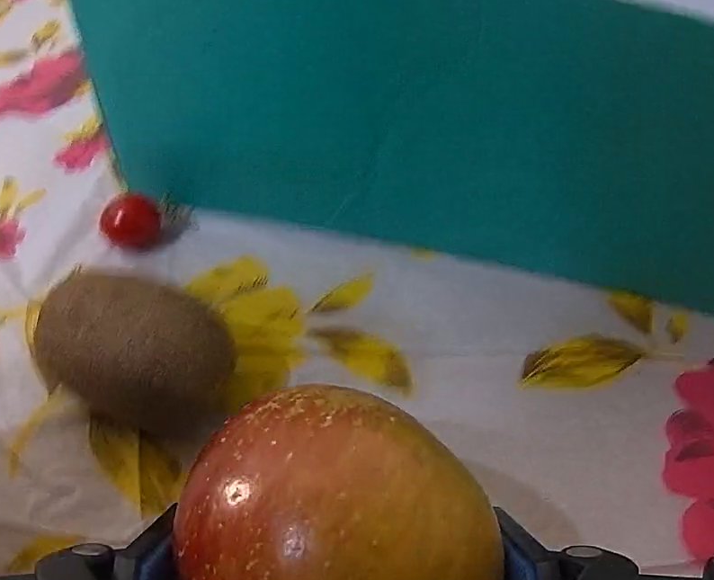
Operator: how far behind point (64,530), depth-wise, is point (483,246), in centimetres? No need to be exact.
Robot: 6 centimetres
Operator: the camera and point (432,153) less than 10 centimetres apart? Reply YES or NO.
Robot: NO
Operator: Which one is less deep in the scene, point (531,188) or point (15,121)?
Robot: point (531,188)
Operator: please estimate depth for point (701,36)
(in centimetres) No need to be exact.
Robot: 15 centimetres
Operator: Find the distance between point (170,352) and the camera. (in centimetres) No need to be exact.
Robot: 18 centimetres
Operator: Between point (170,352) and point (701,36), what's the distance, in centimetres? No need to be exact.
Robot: 17 centimetres
